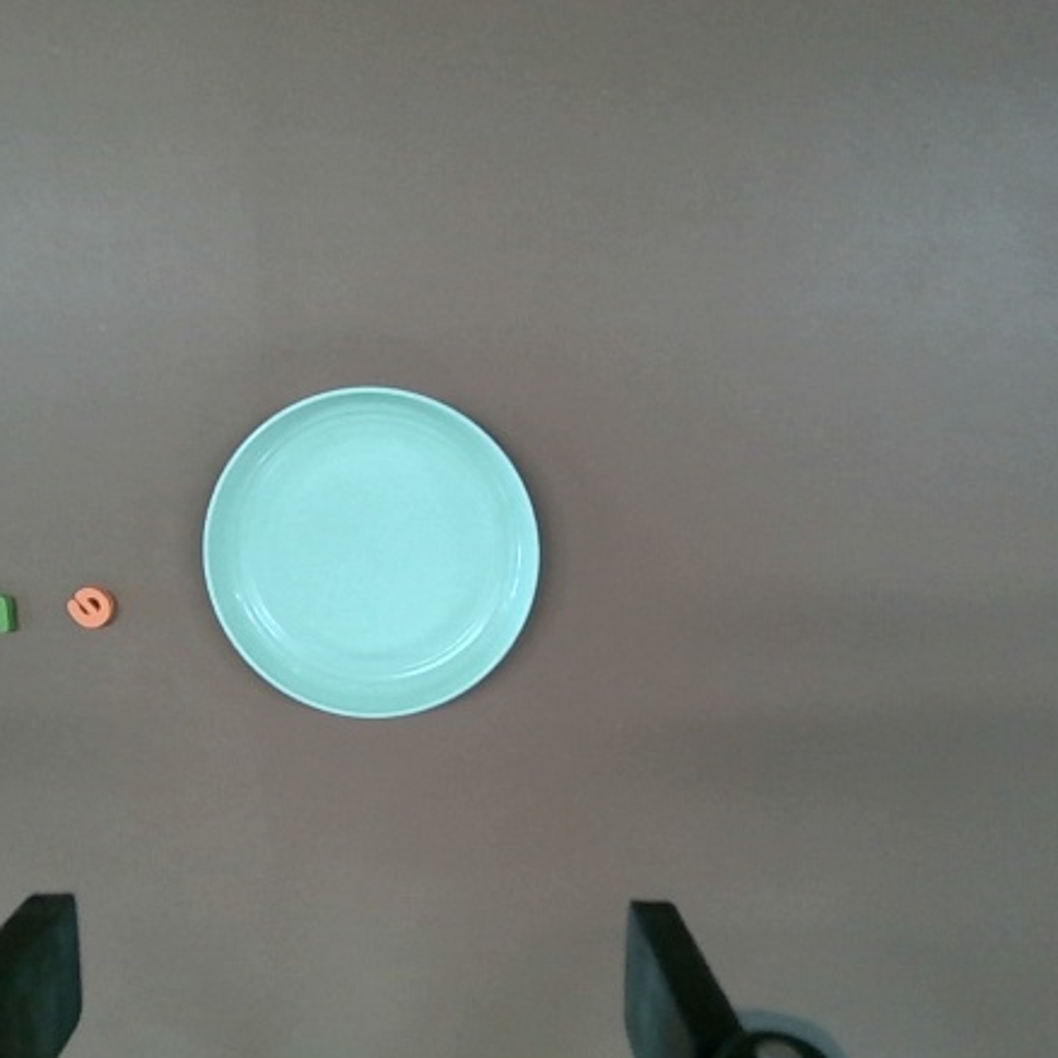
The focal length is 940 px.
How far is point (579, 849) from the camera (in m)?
0.610
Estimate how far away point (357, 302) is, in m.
0.545
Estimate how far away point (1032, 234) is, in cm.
52.1
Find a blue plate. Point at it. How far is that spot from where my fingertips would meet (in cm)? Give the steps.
Where the fingertips would meet: pixel (361, 921), depth ≈ 16.4 cm
Blue plate: pixel (372, 536), depth ≈ 56.9 cm
Ahead = object depth - fingertip depth = 56.9 - 16.4 = 40.5 cm
Right of the fingertips ≈ -2.0 cm
Down from the fingertips ≈ -8.8 cm
Distance = sqrt(ahead^2 + right^2 + down^2) = sqrt(40.5^2 + (-2.0)^2 + (-8.8)^2) = 41.5 cm
